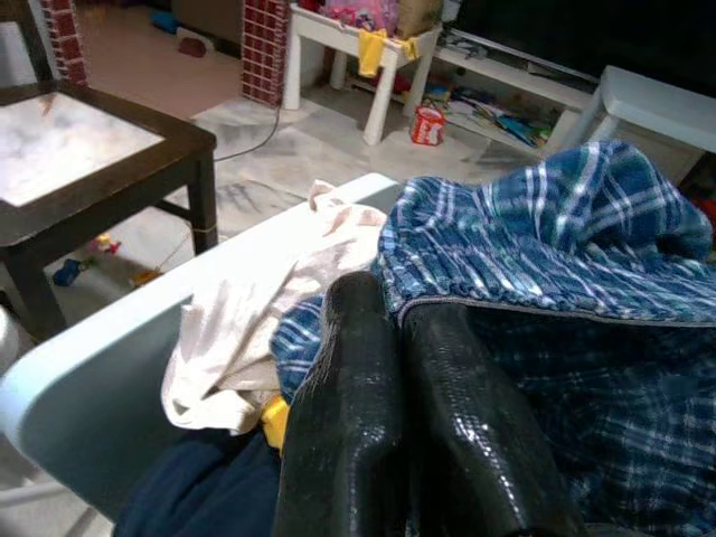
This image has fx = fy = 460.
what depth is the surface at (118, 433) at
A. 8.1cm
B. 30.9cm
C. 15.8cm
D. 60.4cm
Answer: B
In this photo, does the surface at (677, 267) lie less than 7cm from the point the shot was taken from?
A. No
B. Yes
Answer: A
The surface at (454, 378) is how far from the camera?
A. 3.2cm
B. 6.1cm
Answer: B
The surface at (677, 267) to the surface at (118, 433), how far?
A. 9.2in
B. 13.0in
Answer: B
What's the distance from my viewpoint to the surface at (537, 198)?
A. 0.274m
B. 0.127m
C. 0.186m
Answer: B
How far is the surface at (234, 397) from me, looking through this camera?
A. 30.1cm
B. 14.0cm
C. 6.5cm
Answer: A
